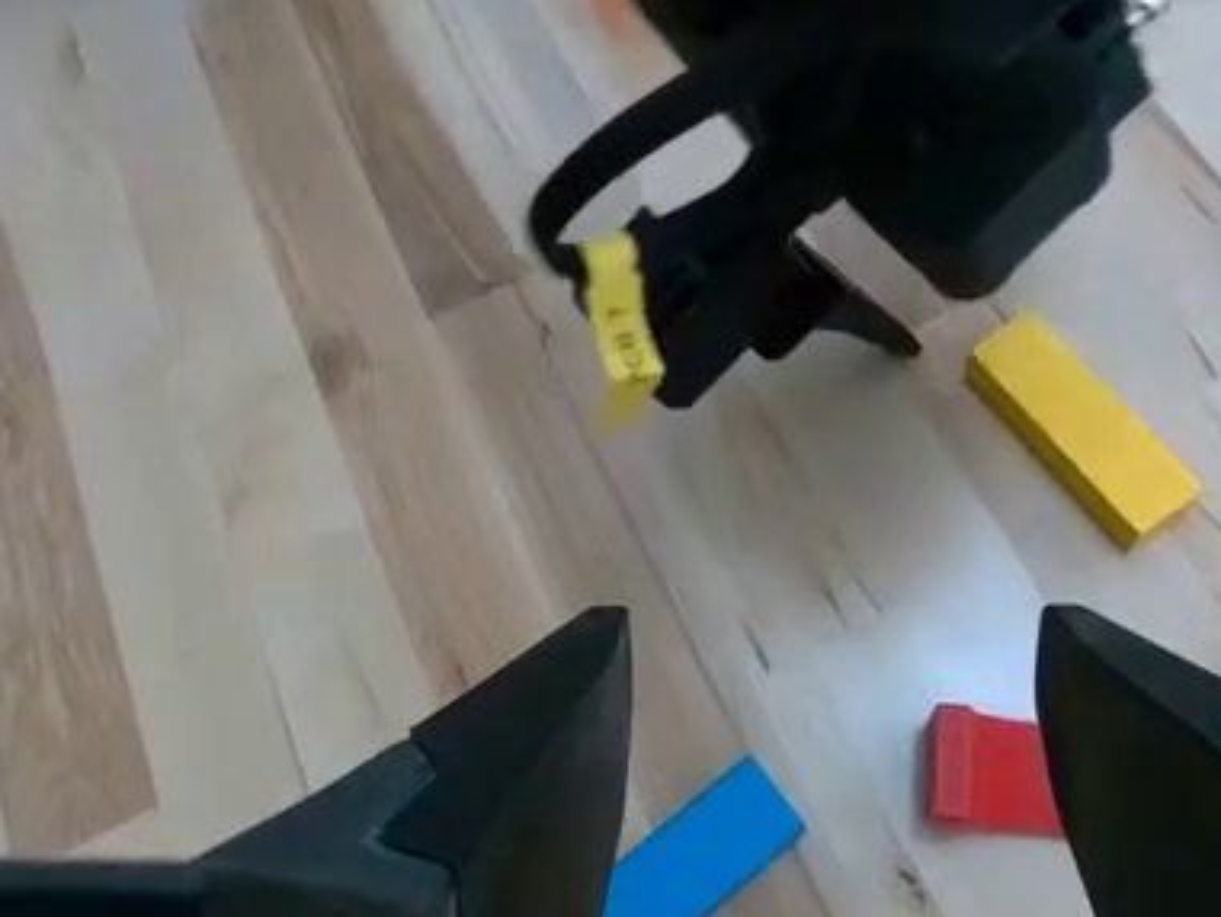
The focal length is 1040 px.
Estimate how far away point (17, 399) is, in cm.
36.7
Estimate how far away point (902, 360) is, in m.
0.339
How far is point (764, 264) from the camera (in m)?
0.262
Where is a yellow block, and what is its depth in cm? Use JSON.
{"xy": [1126, 476], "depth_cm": 30.4}
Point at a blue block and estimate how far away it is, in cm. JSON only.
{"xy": [735, 828], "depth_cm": 27.7}
